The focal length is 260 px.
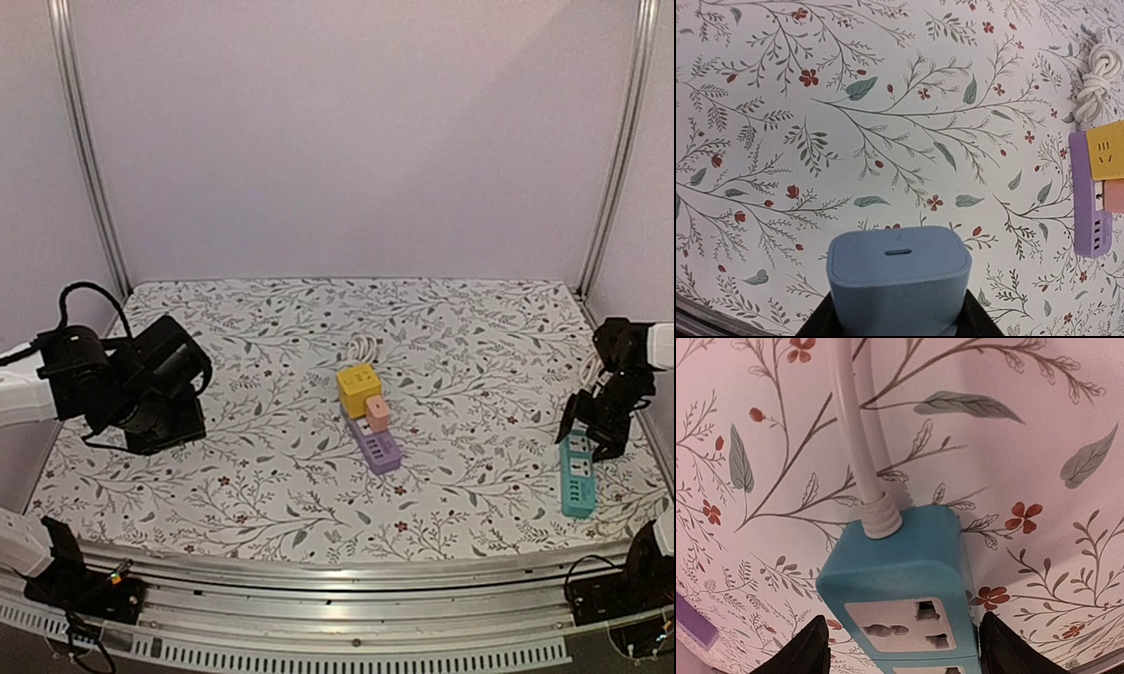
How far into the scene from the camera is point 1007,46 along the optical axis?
0.877 ft

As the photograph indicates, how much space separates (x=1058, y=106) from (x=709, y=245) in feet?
1.358

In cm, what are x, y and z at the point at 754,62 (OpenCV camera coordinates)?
(-13.9, -10.2, 21.1)

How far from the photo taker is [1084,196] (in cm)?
25.9

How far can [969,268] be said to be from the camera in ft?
0.220

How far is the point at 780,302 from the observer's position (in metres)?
0.206

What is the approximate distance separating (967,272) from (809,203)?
0.180 m

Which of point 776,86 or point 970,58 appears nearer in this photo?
point 776,86

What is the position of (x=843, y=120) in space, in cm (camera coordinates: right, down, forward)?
(-5.0, -4.3, 22.6)

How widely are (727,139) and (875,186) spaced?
14.6 cm

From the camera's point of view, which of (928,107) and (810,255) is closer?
(810,255)

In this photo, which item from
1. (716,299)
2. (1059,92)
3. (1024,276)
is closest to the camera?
(716,299)

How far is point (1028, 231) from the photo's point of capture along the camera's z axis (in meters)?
0.260

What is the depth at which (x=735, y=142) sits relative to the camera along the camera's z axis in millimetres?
205

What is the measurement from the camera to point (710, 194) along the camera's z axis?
0.198 metres

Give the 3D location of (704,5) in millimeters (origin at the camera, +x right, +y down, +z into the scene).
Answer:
(-223, -185, 198)

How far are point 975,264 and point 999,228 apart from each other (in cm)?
4.4

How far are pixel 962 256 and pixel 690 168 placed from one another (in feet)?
0.824

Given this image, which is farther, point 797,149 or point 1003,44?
point 1003,44

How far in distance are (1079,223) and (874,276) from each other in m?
0.309

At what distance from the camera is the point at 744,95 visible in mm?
208

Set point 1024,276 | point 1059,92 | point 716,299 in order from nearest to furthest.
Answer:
point 716,299, point 1024,276, point 1059,92

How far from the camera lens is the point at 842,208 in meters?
0.223
